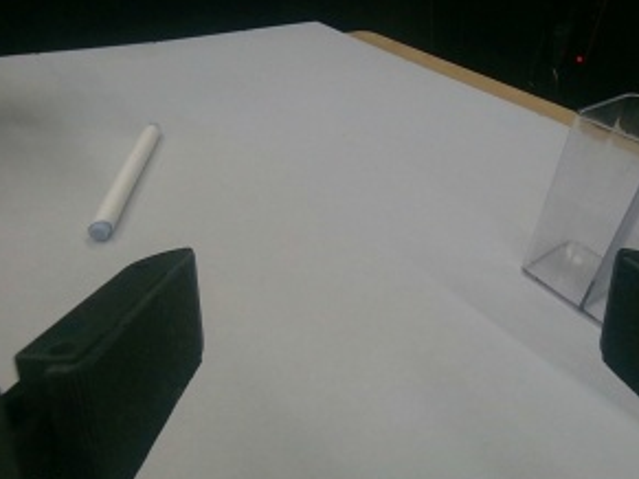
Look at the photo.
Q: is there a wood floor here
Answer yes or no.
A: No.
Q: Estimate how far from the lens the stick is. Report lengths in centimeters. Tell me briefly. If something is missing from the image, reply skip.
A: Around 32.8 cm.
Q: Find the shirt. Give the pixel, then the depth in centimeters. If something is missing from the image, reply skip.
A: skip
